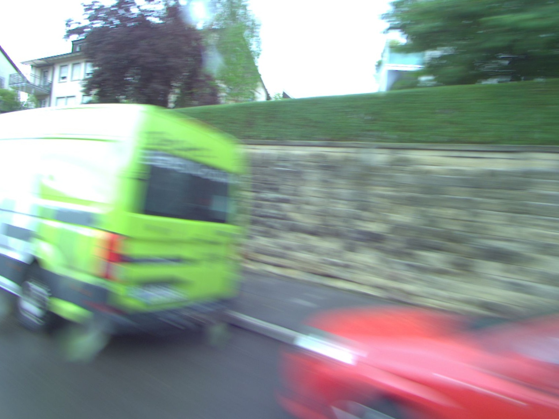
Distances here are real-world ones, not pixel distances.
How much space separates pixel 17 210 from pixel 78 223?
1.27 m

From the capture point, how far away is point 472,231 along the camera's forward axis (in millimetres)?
5987

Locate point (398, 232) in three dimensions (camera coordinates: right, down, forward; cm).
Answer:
(231, 42, 663)

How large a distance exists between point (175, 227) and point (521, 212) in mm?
5477

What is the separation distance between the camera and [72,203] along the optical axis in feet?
11.9

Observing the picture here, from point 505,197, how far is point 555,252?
1108 mm

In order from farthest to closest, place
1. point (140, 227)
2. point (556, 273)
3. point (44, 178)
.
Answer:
point (556, 273), point (44, 178), point (140, 227)

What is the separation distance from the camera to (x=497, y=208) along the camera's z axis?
5.84 m

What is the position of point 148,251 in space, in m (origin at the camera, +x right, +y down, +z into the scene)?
(-1.31, 0.41, 3.46)

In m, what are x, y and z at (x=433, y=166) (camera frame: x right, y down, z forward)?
(2.96, -0.79, 6.57)

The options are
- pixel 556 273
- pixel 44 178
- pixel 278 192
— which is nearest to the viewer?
pixel 44 178

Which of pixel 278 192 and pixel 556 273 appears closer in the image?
pixel 556 273

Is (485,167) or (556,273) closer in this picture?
(556,273)

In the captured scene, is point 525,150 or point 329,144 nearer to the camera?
point 525,150

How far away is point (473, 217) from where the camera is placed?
6.00m

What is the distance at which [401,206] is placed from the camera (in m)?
6.69

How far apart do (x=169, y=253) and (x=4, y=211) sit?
236 cm

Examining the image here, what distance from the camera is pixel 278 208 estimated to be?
8.12 meters

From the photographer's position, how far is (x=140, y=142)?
3391 mm

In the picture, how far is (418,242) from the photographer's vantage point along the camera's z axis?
6.42 meters

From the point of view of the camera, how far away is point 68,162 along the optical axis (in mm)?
3762

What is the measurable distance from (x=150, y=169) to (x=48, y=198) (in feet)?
4.42

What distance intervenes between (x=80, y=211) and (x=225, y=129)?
6791 mm
